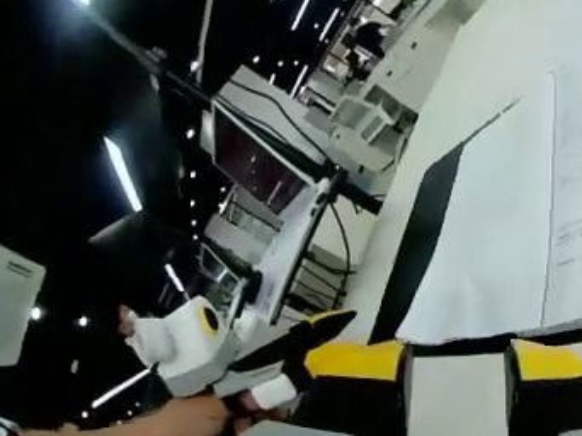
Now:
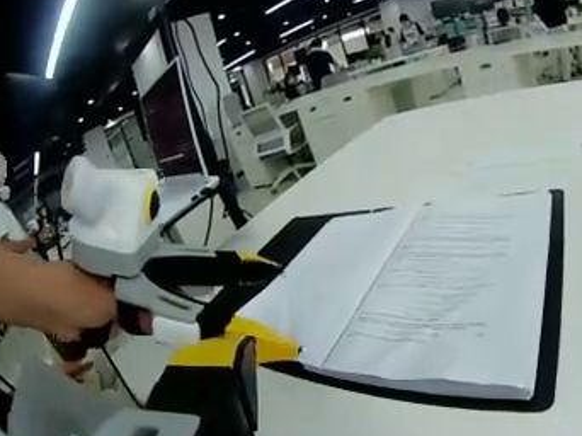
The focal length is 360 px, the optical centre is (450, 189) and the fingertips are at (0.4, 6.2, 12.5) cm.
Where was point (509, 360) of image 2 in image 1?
out of view
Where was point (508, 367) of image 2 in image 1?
out of view
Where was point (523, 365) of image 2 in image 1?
out of view
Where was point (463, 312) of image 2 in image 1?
out of view
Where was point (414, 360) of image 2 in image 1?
out of view
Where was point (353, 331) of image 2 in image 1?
[560, 260]
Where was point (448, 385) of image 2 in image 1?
out of view
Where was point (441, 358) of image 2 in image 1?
out of view
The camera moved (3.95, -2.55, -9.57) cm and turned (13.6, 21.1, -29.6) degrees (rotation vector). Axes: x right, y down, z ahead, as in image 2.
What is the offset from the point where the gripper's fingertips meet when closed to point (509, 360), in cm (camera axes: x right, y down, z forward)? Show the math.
Match in image 1: out of view, so can't triangulate
Depth ≈ 24.5 cm
Right of the camera ≈ 4.4 cm
Down from the camera ≈ 12.7 cm
Offset = (right, down, depth) − fingertips = (4.4, 12.7, 24.5) − (0.4, 6.2, 12.5) = (4.0, 6.5, 12.0) cm
Between the fingers? no
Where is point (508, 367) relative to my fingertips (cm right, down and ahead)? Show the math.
Match in image 1: out of view, so can't triangulate
Depth ≈ 23.9 cm
Right of the camera ≈ 4.3 cm
Down from the camera ≈ 13.1 cm
Offset = (right, down, depth) − fingertips = (4.3, 13.1, 23.9) − (0.4, 6.2, 12.5) = (3.9, 6.9, 11.4) cm
Between the fingers? no
